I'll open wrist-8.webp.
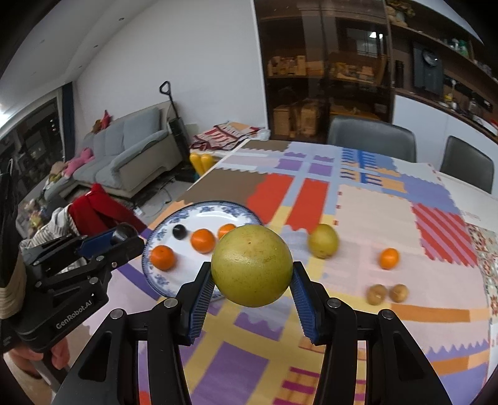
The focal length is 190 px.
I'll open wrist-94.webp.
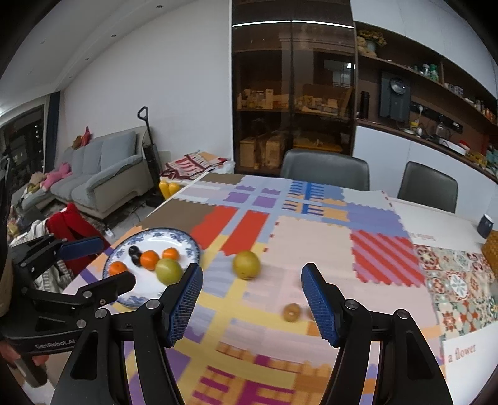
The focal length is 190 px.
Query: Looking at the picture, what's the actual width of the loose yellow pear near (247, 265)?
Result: 1.8 inches
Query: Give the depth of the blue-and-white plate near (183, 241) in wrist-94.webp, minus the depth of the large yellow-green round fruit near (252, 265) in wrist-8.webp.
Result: 11.7 inches
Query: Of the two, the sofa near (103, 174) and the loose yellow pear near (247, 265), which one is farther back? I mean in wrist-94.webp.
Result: the sofa
